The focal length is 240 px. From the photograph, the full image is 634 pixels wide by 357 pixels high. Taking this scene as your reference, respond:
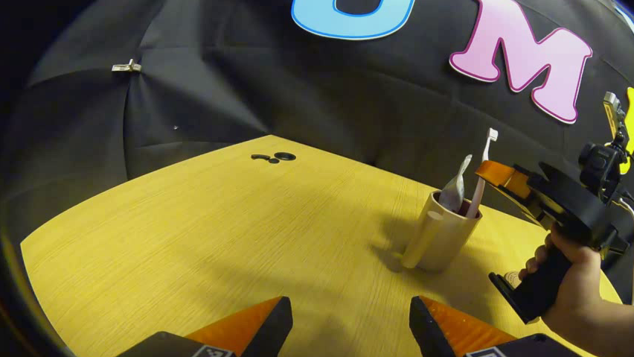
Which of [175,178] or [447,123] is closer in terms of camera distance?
[175,178]

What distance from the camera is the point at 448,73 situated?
0.410 meters

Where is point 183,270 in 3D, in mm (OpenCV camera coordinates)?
(-144, 103, 203)

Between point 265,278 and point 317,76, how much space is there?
51.2cm

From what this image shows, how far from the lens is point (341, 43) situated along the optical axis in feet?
1.534

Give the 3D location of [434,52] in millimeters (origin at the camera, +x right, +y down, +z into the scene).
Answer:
(235, -314, 398)

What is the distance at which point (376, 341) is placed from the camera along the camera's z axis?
163 millimetres

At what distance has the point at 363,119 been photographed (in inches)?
21.95

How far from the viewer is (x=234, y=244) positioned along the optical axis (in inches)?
10.22

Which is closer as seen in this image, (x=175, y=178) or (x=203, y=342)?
(x=203, y=342)

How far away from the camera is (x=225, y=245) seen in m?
0.255

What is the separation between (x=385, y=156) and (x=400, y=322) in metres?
0.467

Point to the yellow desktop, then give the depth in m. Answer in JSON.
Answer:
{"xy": [213, 243], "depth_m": 0.254}

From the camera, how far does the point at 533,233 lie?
16.05 inches

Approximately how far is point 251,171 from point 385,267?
31.1 centimetres

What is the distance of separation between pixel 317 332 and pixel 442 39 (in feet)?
1.948

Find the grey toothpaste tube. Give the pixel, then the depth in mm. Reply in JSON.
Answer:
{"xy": [458, 182], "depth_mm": 266}

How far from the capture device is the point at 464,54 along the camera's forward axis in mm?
367

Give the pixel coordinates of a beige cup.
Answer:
(438, 241)

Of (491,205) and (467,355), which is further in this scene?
(491,205)
